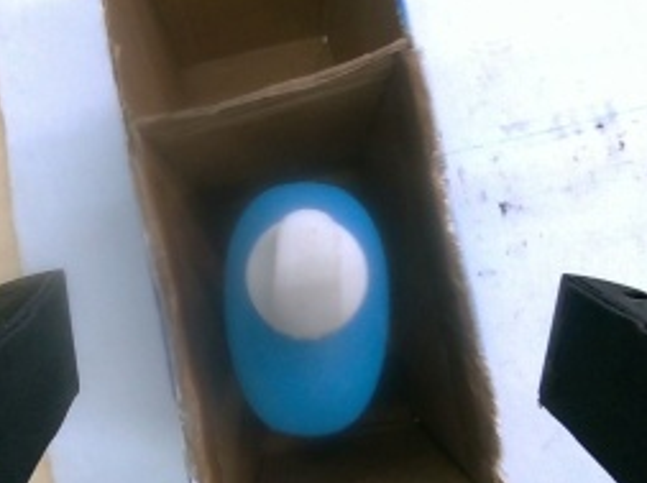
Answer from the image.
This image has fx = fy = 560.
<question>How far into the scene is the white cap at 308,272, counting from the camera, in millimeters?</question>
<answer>145 millimeters.</answer>
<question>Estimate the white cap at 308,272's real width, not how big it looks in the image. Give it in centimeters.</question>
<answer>3.2 centimeters.</answer>
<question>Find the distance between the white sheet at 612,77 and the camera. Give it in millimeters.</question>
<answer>333 millimeters.</answer>
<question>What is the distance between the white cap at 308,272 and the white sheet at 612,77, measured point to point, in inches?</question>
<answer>11.9 inches.</answer>
